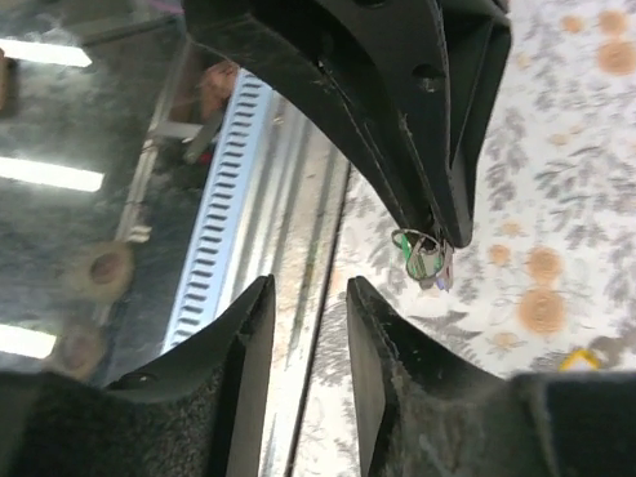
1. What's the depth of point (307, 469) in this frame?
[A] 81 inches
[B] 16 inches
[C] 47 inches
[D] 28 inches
B
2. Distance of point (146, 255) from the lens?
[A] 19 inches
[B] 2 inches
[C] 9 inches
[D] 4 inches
A
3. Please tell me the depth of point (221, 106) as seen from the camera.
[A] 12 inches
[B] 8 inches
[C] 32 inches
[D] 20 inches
D
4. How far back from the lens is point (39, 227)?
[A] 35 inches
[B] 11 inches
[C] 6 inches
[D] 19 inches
D
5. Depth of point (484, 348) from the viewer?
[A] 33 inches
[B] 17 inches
B
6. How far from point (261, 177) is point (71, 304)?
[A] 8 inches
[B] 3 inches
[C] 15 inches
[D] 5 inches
A
